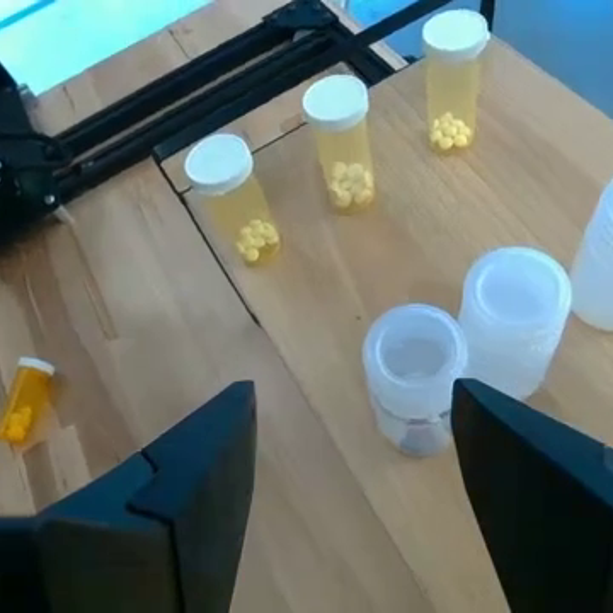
<question>I'm curious how wide the white cap at (336, 96) is. Roughly is fine. Don't use digits.</question>
<answer>Three centimetres</answer>
<question>Planning a pinch grasp: is the yellow medicine bottle at (225, 184) narrower than the 4 centimetres finger gap? Reply YES or NO.</question>
<answer>YES</answer>
<question>In the actual world, the yellow medicine bottle at (225, 184) is how far from the white cap at (336, 96)? Roughly is fine. Don't use digits.</question>
<answer>Six centimetres</answer>
